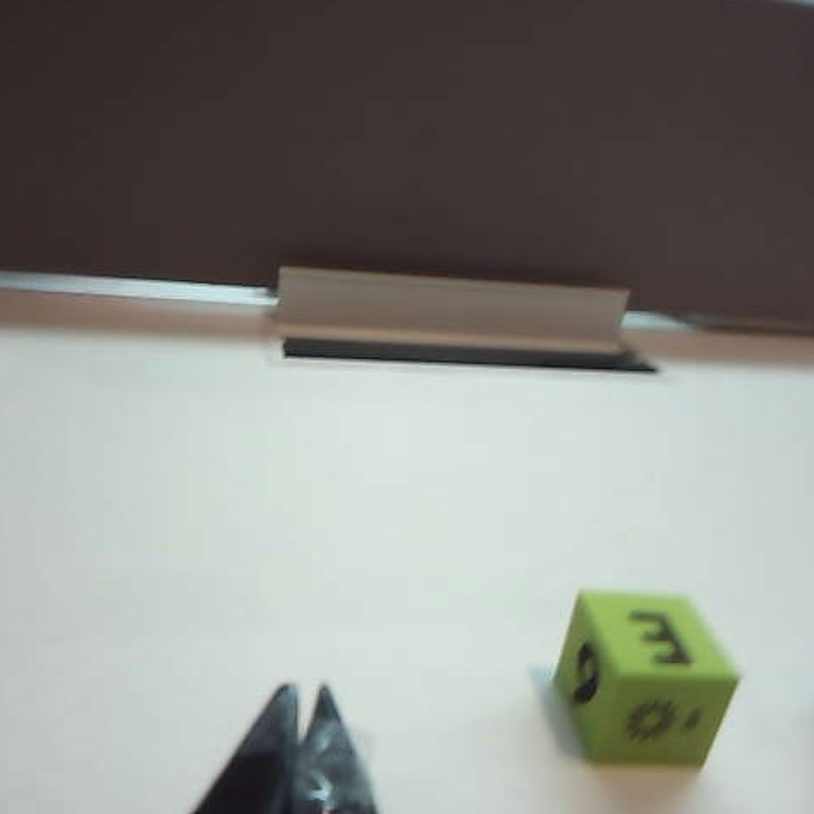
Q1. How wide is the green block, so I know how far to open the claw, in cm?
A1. 7.5 centimeters

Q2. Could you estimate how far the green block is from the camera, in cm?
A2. 31.0 centimeters

